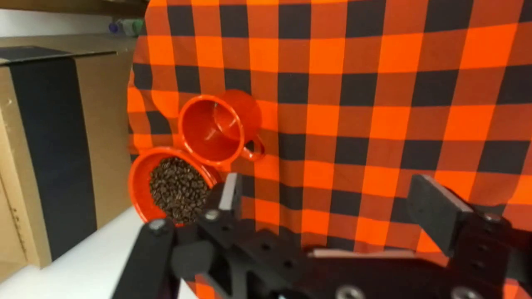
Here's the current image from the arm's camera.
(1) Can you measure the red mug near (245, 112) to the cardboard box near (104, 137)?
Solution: Just about 38.0 cm.
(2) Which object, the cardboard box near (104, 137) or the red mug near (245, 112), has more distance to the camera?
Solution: The cardboard box is further away.
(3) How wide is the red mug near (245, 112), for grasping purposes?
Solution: Best guess: 10.6 cm.
